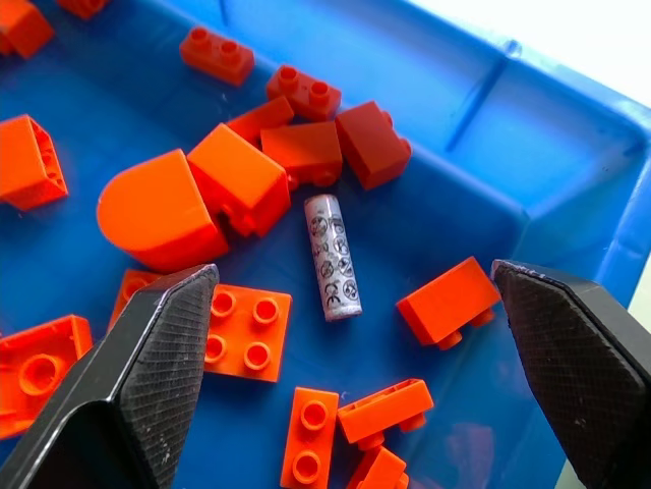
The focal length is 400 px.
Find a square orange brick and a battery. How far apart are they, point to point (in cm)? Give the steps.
Square orange brick: pixel (240, 183), depth: about 14.2 cm
Battery: pixel (334, 257), depth: about 15.0 cm
Difference in the image plane: about 4.2 cm
Depth difference = 15.0 - 14.2 = 0.8 cm
Total distance = sqrt(difference in the image plane^2 + depth difference^2) = sqrt(4.2^2 + 0.8^2) = 4.3 cm
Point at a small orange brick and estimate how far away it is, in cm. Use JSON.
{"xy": [448, 303], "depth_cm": 14.5}
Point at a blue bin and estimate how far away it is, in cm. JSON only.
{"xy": [487, 194], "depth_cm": 17.6}
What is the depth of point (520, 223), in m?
0.171
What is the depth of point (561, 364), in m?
0.074
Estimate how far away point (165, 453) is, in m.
0.067
